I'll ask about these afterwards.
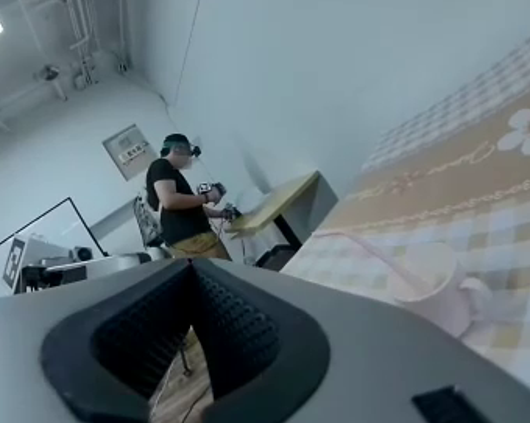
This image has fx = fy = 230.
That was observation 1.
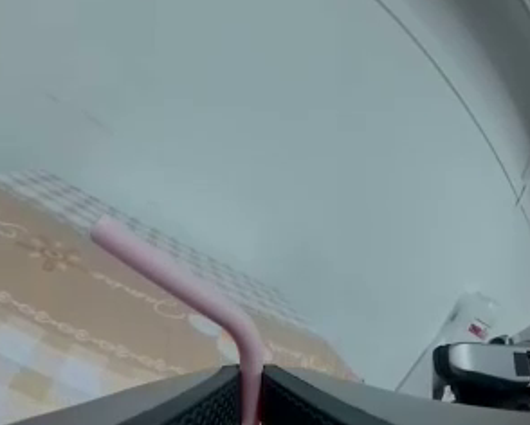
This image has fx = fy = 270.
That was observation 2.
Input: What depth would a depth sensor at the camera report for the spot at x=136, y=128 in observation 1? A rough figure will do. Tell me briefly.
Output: I'd say 7 feet.
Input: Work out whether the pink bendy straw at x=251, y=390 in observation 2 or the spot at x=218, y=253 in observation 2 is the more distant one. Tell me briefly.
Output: The more distant is the spot at x=218, y=253 in observation 2.
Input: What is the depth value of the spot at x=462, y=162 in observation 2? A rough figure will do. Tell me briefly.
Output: 4 feet from the camera.
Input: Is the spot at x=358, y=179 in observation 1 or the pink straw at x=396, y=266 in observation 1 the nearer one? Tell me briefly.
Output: The pink straw at x=396, y=266 in observation 1 is in front.
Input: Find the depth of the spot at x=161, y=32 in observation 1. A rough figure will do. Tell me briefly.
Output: Looks like 5 feet.
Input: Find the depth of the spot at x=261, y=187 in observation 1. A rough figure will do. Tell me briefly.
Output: Roughly 7 feet.
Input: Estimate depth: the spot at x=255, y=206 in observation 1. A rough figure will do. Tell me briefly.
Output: Looks like 6 feet.
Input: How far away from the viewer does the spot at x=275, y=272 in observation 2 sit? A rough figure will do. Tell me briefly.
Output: Somewhere near 3 feet.
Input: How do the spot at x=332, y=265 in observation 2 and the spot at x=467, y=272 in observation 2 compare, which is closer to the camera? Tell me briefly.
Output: The spot at x=332, y=265 in observation 2, I think.
